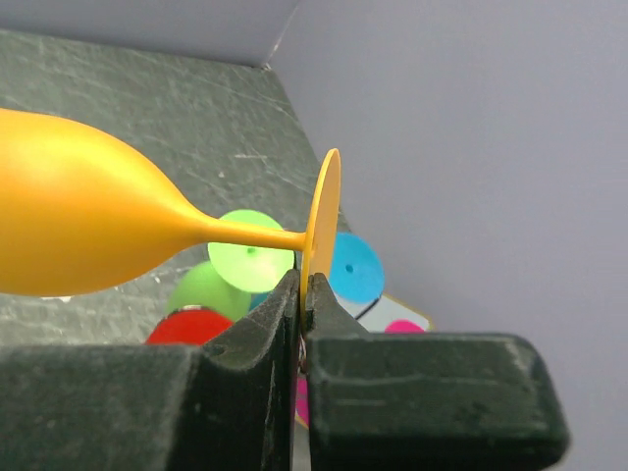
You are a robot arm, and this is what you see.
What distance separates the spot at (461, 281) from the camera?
Around 702mm.
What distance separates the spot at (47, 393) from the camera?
Around 32mm.
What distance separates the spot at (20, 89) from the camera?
Around 636mm.
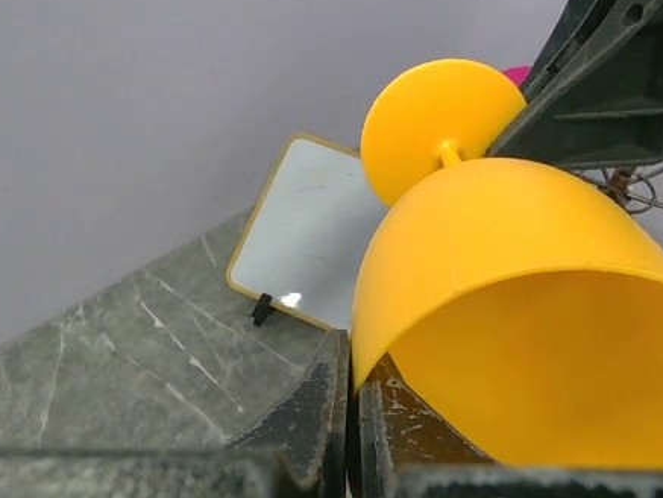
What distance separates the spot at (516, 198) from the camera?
Around 126mm.
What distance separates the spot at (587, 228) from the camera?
Around 112mm.
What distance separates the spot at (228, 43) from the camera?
Around 681mm.
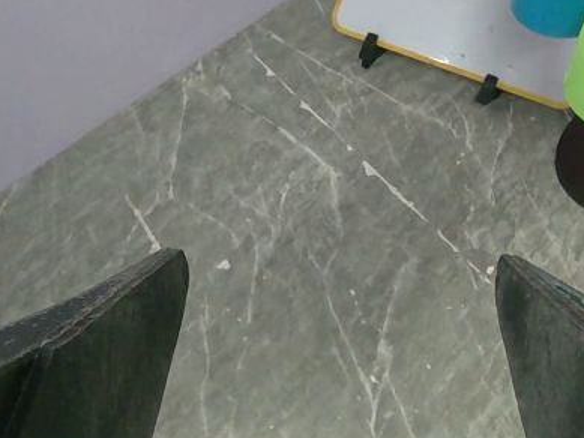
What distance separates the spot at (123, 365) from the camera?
Around 123mm.
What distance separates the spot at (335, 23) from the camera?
Around 681mm.
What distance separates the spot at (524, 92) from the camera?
Around 578mm.
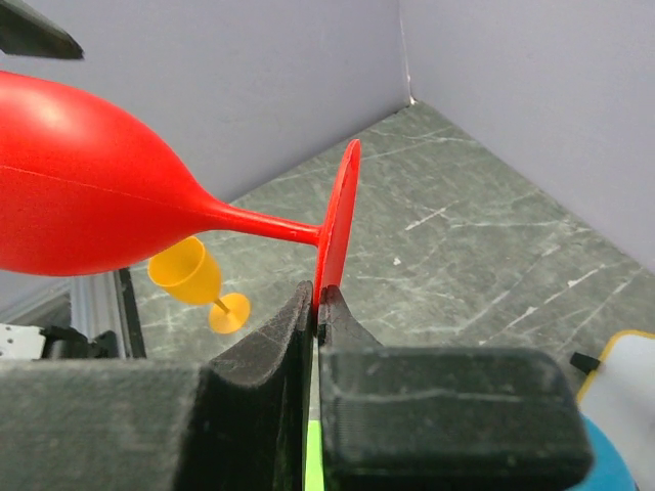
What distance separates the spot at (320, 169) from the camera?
Around 824mm.
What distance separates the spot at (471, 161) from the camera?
Around 740mm.
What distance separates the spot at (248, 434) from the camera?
Around 52mm.
